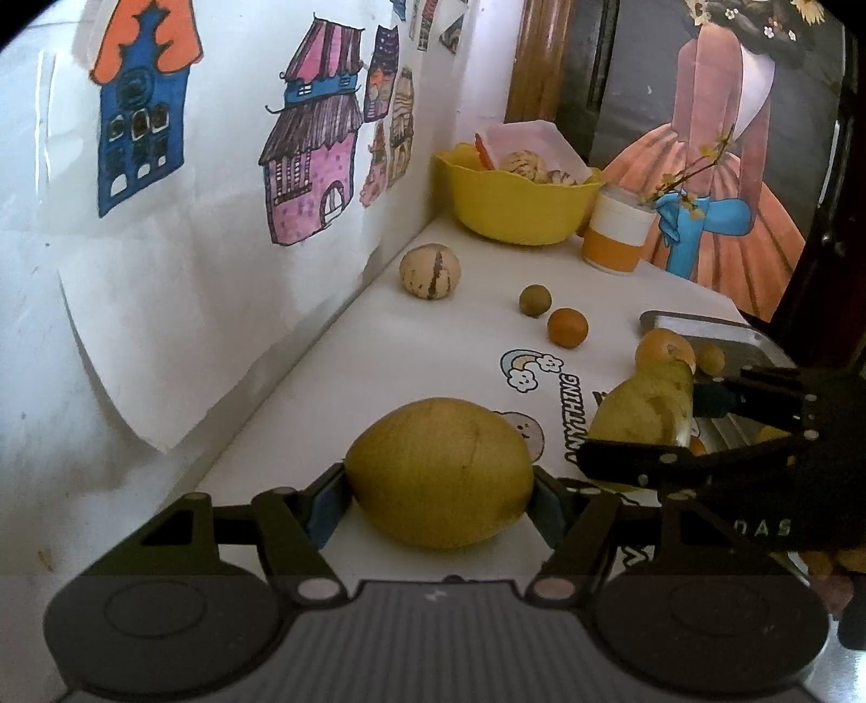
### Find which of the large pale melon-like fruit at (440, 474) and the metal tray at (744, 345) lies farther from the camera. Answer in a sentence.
Comparing the metal tray at (744, 345) and the large pale melon-like fruit at (440, 474), the more distant object is the metal tray.

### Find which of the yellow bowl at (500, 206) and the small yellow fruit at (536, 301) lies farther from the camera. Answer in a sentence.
Comparing the small yellow fruit at (536, 301) and the yellow bowl at (500, 206), the more distant object is the yellow bowl.

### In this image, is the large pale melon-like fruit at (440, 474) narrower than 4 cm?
No

